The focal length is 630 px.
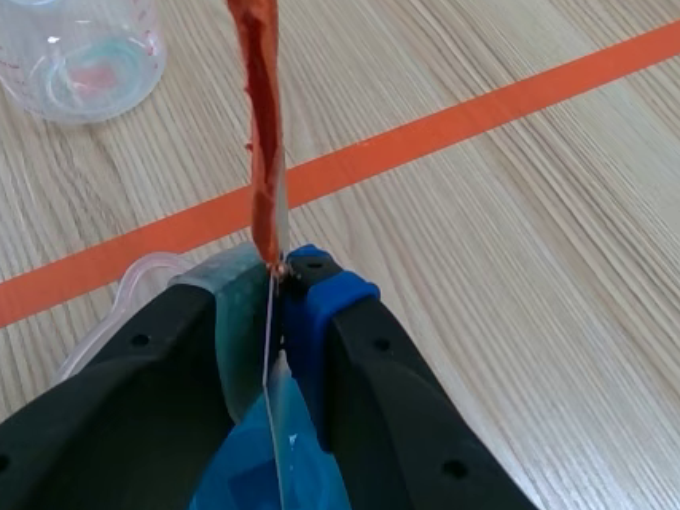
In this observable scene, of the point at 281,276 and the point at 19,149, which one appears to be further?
the point at 19,149

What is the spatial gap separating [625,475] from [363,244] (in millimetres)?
134

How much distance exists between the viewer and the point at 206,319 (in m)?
0.100

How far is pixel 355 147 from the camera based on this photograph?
29.2 centimetres

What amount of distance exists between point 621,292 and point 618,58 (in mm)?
134

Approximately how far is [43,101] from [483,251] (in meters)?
0.205

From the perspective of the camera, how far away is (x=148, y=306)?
99mm

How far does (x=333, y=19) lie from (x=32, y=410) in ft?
0.973

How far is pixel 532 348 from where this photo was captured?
248 mm

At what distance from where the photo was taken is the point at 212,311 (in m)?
0.102

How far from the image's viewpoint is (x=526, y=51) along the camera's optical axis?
32.1cm

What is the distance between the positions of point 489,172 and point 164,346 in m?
0.224

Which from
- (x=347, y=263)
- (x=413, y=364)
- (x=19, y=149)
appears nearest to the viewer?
(x=413, y=364)

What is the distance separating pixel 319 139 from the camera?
29.5 centimetres

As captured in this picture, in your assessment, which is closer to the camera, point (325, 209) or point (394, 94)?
point (325, 209)

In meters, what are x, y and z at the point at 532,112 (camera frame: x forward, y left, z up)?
(0.302, -0.094, 0.069)

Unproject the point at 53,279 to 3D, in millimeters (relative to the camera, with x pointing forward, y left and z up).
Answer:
(261, 121, -10)

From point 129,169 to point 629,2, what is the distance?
0.278 m

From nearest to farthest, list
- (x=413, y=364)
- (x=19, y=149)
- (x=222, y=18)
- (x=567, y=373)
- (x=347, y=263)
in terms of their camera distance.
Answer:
(x=413, y=364) → (x=567, y=373) → (x=347, y=263) → (x=19, y=149) → (x=222, y=18)

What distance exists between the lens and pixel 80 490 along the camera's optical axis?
6.9 centimetres

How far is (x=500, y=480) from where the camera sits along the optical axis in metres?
0.064

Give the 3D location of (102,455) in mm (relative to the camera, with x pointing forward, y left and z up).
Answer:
(74, 28, -24)

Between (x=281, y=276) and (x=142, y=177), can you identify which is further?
(x=142, y=177)
